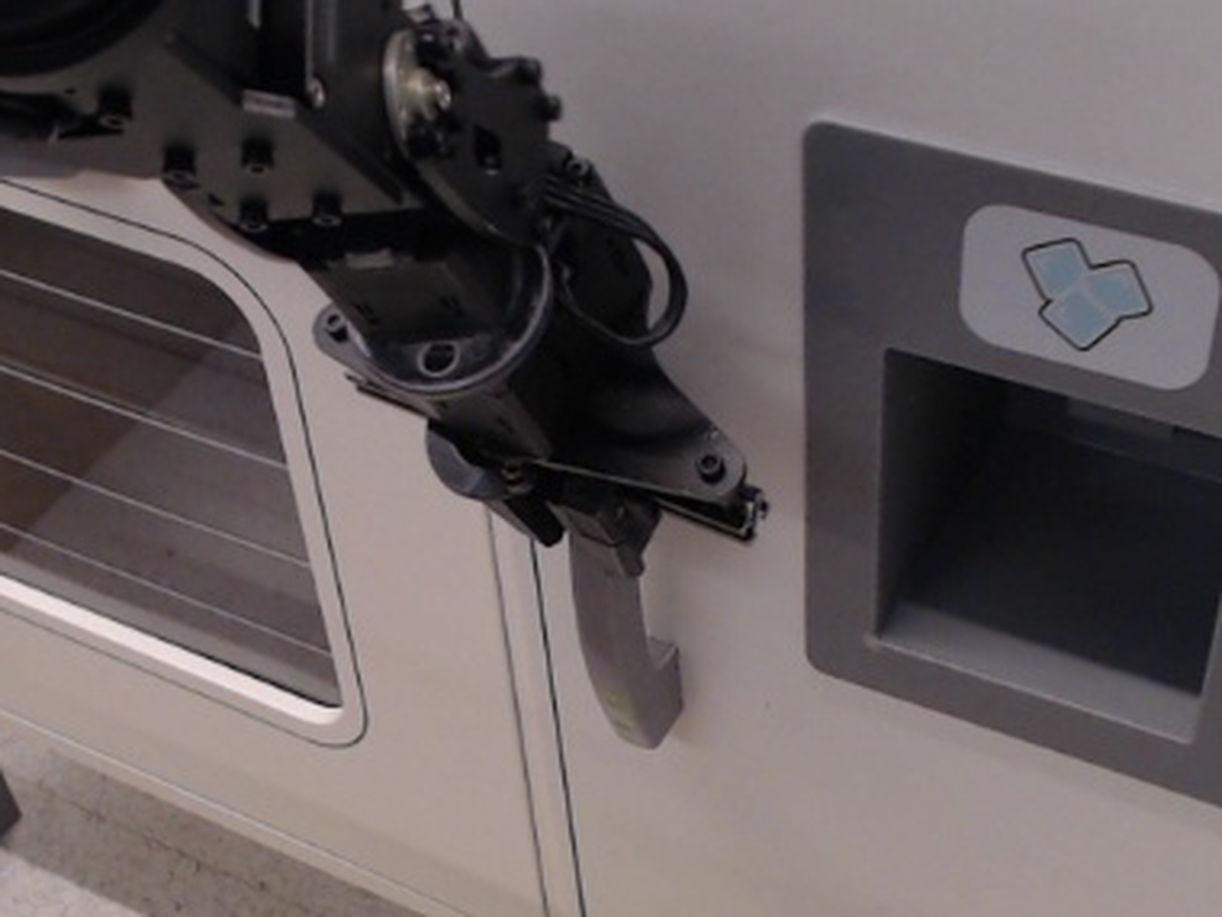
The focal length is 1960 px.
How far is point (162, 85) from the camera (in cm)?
24.8
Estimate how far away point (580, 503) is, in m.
0.410
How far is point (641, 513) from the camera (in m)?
0.420
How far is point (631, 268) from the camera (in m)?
0.395
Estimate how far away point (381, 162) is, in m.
0.294
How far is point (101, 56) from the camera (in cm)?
22.9
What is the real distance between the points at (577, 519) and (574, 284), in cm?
6.1
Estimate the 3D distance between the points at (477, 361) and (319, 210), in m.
0.060
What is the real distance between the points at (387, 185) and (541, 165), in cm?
5.5
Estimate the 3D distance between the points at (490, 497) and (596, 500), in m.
0.039
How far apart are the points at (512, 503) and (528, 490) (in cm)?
0.7
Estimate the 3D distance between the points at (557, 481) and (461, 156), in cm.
16.0
